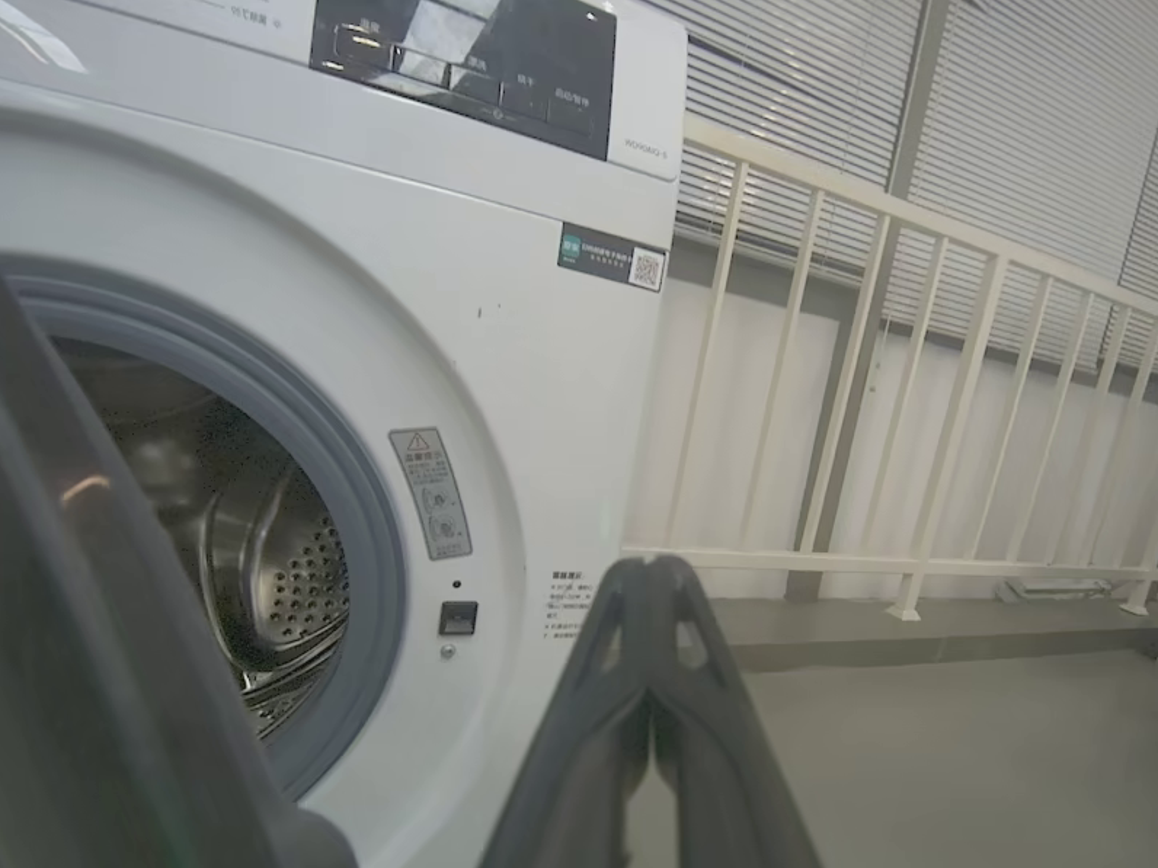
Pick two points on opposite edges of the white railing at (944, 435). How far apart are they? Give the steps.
Real size ~ 79.3 cm
Endpoints: (901, 616), (993, 234)
Apparent size = sqrt((993 - 901)**2 + (616 - 234)**2) = 393 px
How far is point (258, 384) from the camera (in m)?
0.335
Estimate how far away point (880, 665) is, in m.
1.463
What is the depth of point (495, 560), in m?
0.430
